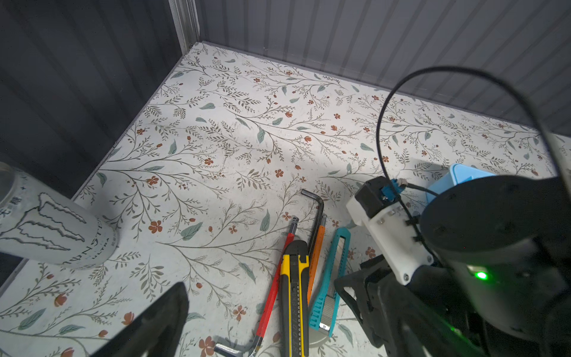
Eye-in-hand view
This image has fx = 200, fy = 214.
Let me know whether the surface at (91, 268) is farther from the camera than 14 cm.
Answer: Yep
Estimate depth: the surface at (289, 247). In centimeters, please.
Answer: 28.2 cm
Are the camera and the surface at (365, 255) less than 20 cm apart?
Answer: Nope
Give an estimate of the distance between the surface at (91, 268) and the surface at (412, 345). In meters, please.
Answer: 0.349 m
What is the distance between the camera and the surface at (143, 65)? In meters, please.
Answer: 0.437 m
